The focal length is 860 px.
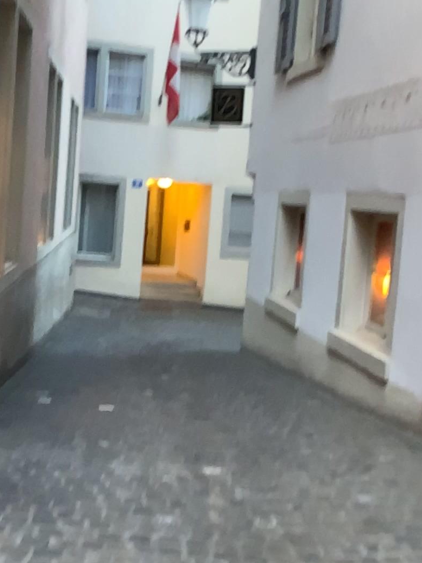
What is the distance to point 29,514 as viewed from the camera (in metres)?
3.29

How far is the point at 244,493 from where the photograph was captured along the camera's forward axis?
12.8 ft

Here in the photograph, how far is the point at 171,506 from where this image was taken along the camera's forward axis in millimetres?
3611

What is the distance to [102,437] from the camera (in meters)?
4.60

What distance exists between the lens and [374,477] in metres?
4.30
